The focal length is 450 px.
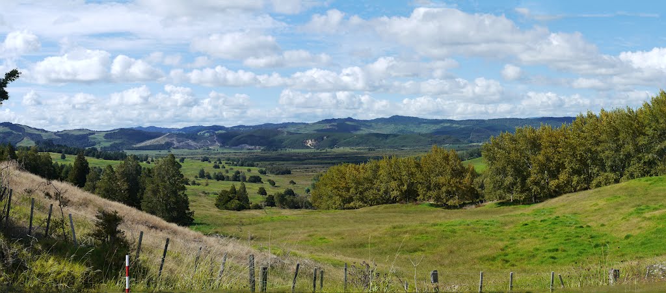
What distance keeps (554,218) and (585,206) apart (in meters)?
7.51

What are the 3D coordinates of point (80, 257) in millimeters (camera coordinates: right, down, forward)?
(-8930, 3941, 16094)

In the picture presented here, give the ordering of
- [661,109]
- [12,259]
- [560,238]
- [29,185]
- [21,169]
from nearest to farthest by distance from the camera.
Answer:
1. [12,259]
2. [29,185]
3. [560,238]
4. [21,169]
5. [661,109]

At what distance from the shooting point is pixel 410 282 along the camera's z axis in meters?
25.7

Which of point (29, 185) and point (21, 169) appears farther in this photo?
point (21, 169)

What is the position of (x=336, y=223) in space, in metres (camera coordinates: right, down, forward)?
(0.56, 12.15, 71.31)

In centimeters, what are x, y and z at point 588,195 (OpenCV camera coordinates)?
(3532, 675, 6284)

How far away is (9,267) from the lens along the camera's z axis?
46.7 feet

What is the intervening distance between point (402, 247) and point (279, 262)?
20612mm

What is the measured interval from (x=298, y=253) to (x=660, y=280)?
992 inches

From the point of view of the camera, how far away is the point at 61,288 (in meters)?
13.8

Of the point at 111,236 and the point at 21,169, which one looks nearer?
the point at 111,236

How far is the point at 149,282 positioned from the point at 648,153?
264 ft

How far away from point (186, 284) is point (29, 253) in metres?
5.24

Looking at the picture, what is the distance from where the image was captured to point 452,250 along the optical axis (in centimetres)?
4284

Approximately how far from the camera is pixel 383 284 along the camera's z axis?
1596cm

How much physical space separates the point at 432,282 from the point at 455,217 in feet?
200

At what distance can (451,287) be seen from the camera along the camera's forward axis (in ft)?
66.0

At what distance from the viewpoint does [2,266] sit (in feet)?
46.3

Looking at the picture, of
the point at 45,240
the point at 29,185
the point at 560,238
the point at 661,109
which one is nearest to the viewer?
the point at 45,240

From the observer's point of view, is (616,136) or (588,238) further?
(616,136)

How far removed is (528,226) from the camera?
48.9 meters

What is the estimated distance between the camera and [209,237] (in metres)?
38.2
